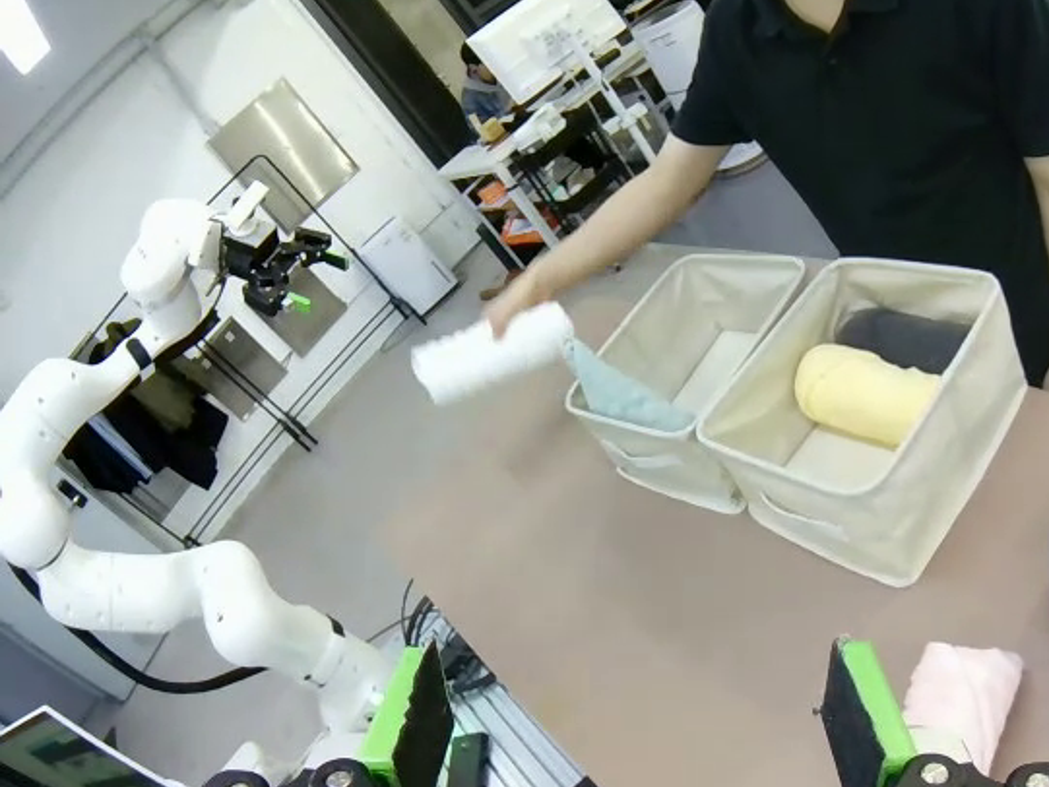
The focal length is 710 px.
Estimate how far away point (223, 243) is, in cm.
81.2
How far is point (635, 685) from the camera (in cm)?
71.8
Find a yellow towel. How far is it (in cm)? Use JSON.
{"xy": [867, 398], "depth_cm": 67.2}
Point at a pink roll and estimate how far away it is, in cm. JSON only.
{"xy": [962, 689], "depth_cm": 46.8}
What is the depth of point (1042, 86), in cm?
54.3
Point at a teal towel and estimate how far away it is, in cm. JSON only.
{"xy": [613, 394], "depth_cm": 79.4}
